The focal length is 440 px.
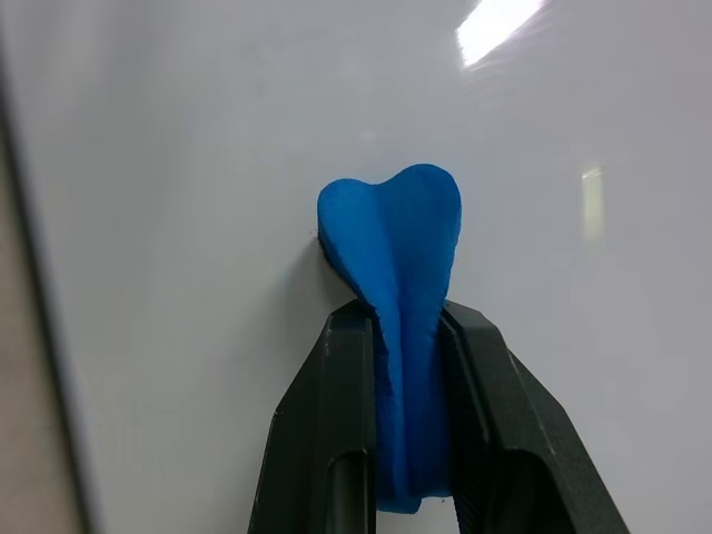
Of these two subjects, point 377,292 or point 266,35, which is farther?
point 266,35

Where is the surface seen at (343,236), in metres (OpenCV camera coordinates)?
(-0.002, -0.007, 0.097)

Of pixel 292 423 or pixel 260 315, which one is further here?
pixel 260 315

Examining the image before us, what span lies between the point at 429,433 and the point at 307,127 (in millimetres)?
98

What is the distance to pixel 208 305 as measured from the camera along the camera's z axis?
13.3 cm

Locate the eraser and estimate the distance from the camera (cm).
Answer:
(392,238), 9.8 cm

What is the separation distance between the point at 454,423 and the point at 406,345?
0.017 m

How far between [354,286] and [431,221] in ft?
0.073

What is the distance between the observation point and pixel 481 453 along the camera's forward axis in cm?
6.2

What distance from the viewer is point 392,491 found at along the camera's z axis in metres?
0.074

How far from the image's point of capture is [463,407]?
0.068 metres

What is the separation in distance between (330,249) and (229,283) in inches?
1.93

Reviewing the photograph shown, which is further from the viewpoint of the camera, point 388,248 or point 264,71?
point 264,71

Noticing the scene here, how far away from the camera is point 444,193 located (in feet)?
0.316

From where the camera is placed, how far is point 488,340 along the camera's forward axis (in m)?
0.073

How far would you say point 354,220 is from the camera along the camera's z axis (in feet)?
0.330

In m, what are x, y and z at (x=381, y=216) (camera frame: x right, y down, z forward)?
(0.007, -0.012, 0.102)

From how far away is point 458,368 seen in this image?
0.071 metres
